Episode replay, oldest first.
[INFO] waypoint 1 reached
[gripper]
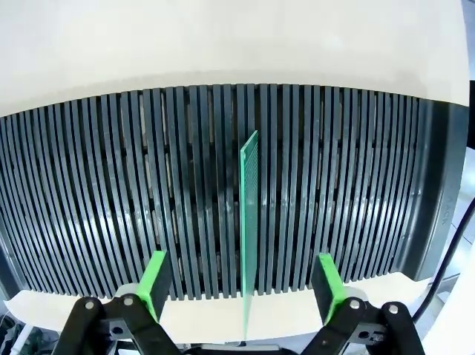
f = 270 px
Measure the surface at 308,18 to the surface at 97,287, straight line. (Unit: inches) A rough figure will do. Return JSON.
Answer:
{"estimate_in": 12}
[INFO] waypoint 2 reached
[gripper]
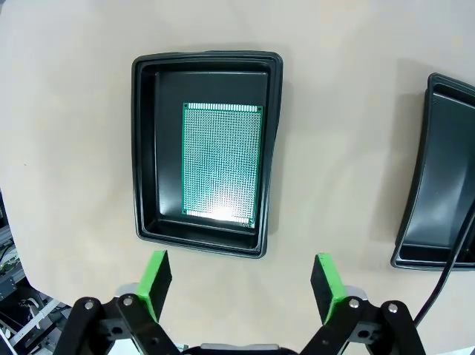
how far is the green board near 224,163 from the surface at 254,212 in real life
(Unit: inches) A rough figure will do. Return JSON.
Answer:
{"estimate_in": 2}
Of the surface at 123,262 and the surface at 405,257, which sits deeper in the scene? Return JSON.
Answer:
{"estimate": "surface at 123,262"}
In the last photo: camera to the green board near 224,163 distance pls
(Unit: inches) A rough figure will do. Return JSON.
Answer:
{"estimate_in": 10}
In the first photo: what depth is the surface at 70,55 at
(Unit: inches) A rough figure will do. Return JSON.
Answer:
{"estimate_in": 7}
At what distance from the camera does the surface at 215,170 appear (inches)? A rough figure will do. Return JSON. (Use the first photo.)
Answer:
{"estimate_in": 8}
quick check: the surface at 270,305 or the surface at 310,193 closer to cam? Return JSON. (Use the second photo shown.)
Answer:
{"estimate": "surface at 310,193"}
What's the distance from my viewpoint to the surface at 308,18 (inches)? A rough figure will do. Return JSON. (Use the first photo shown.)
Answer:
{"estimate_in": 7}
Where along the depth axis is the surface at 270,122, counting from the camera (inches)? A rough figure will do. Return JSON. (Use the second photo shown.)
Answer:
{"estimate_in": 9}
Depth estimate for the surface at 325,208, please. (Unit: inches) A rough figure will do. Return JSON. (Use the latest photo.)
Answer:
{"estimate_in": 10}
